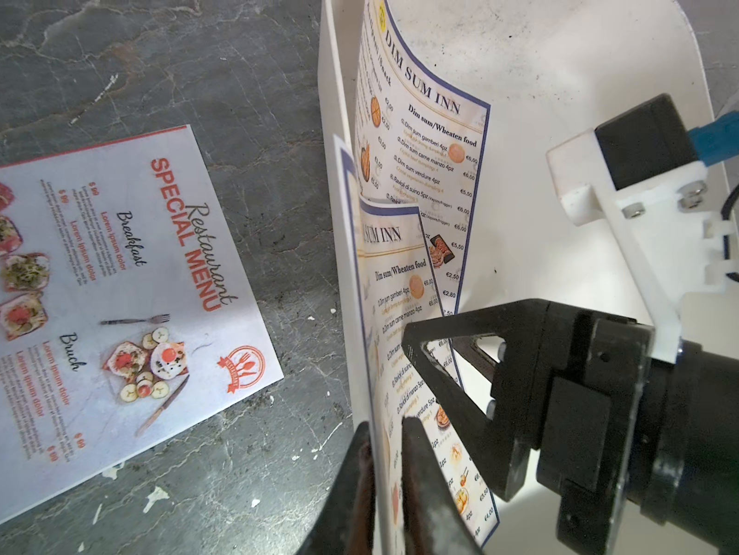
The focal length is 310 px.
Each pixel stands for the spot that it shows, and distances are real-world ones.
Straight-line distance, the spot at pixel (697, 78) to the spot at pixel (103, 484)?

40.6 cm

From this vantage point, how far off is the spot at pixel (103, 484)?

15.7 cm

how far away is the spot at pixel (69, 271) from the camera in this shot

15.8 cm

